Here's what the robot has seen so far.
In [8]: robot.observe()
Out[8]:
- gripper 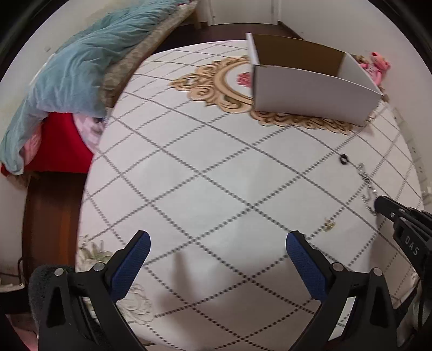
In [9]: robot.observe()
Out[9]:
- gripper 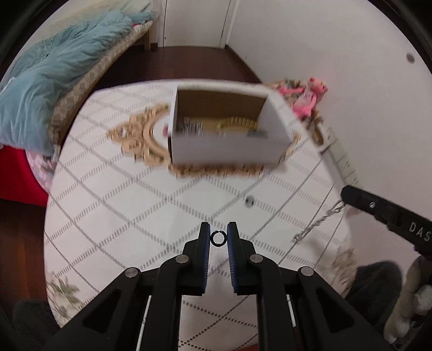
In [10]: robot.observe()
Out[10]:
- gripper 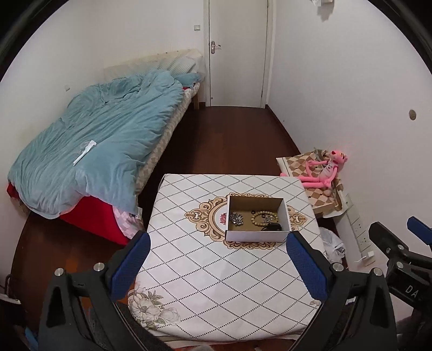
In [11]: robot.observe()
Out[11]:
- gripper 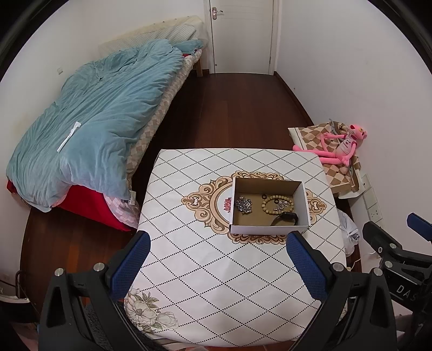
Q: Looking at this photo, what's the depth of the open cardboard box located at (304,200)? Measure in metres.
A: 0.358 m.
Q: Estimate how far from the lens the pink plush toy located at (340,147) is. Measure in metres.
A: 0.719 m.
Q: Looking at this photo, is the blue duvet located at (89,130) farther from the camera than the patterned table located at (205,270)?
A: Yes.
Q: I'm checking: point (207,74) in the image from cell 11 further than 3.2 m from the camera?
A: No.
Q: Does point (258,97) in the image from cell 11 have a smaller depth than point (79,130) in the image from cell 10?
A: No.
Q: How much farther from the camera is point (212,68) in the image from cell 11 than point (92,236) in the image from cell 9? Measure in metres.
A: 1.784 m.
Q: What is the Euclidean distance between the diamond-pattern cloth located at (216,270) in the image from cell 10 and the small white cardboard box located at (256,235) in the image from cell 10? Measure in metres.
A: 0.147 m.
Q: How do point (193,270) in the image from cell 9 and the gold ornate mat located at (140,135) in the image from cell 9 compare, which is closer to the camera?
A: Point (193,270) in the image from cell 9.
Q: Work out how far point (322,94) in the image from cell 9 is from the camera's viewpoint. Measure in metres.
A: 0.654 m.
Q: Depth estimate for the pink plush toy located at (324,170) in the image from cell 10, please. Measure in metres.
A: 0.886 m.
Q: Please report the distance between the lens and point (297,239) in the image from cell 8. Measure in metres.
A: 0.092 m.
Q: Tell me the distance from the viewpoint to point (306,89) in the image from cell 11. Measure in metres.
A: 1.190 m.
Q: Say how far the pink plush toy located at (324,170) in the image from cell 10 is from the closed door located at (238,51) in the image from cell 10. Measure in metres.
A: 1.971 m.
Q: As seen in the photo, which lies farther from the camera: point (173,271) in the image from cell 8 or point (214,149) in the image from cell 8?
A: Point (214,149) in the image from cell 8.
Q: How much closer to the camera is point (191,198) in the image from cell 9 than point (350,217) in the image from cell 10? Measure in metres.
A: 0.494 m.
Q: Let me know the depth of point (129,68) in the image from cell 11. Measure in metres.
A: 1.050 m.
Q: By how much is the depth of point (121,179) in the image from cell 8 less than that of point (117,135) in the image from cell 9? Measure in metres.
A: 0.077 m.
